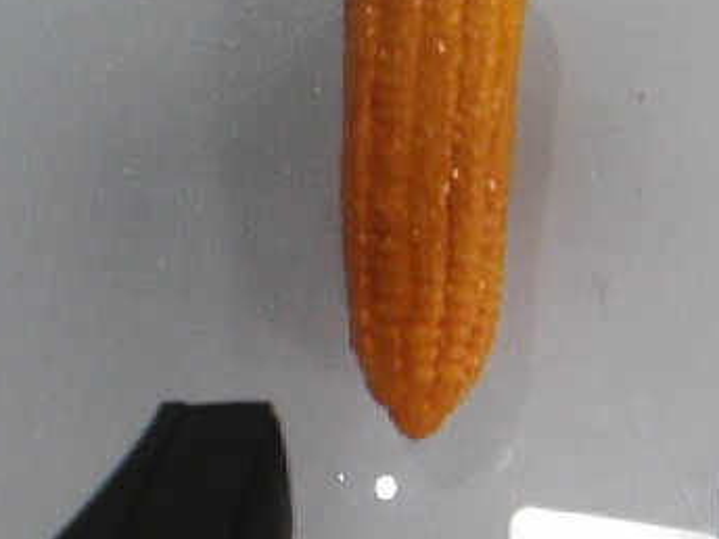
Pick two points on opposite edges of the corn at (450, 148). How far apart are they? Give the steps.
True span ~ 4.0 cm
Edge pixels: (344, 139), (511, 154)
Span in the image = sqrt((511 - 344)**2 + (154 - 139)**2) = 168 px
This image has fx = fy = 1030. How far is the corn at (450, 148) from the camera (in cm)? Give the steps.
Distance = focal length * true span / span in the image = 1030 * 4.0 / 168 = 24.5 cm
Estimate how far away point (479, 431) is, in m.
0.276
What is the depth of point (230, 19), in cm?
28.1
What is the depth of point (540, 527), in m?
0.275
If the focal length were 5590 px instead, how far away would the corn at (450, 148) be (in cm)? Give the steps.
Distance = focal length * true span / span in the image = 5590 * 4.0 / 168 = 133.1 cm
